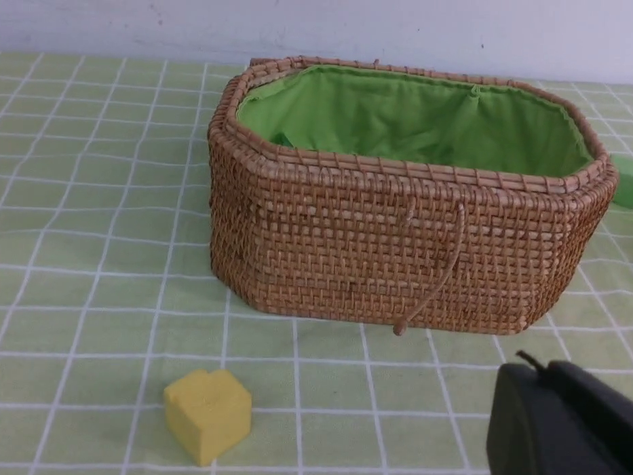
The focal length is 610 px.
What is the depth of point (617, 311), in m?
0.47
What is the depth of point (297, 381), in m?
0.39
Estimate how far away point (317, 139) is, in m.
0.51
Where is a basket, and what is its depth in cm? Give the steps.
Location: (403, 258)
Edges: (210, 176), (597, 225)
Size in the image = sqrt((597 - 210)^2 + (225 - 176)^2) = 390 px
Actual size: about 25.7 cm
Depth = focal length * actual size / size in the image = 610 * 25.7 / 390 = 40.2 cm
